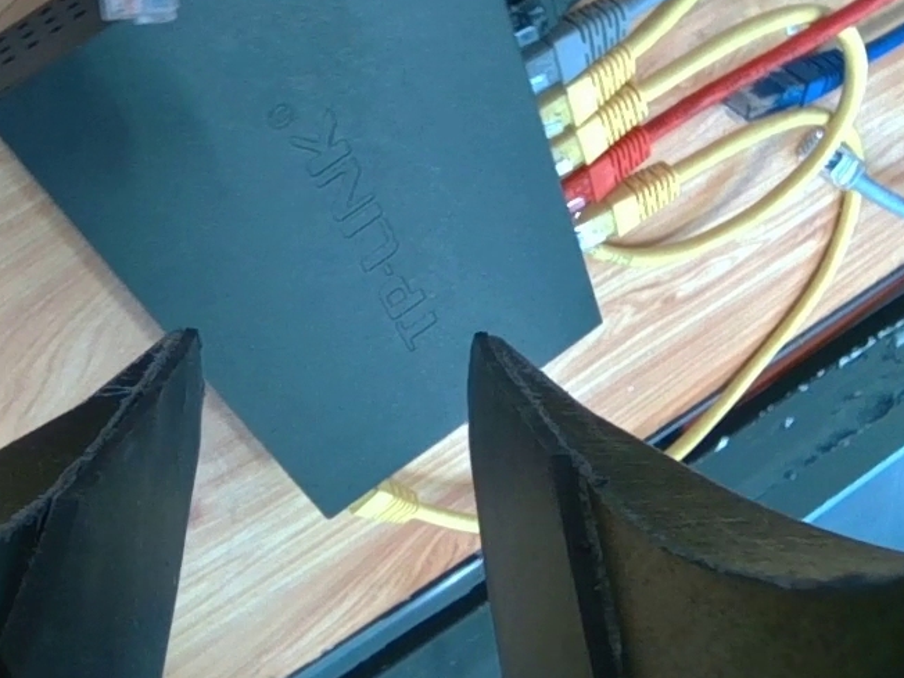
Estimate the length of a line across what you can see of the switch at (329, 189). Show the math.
Actual size ≈ 9.9 cm
Opposite edges: (144, 309), (523, 65)
Apparent size = √((523 − 144)² + (309 − 65)²) = 451 px
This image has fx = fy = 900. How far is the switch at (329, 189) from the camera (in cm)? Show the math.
Distance from the camera = focal length × actual size / apparent size = 900 × 9.9 / 451 = 19.8 cm
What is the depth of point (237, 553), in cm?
29.0
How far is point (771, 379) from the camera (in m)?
0.403
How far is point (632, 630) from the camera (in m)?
0.067
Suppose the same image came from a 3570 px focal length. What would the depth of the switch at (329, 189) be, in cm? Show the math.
Distance from the camera = focal length × actual size / apparent size = 3570 × 9.9 / 451 = 78.4 cm
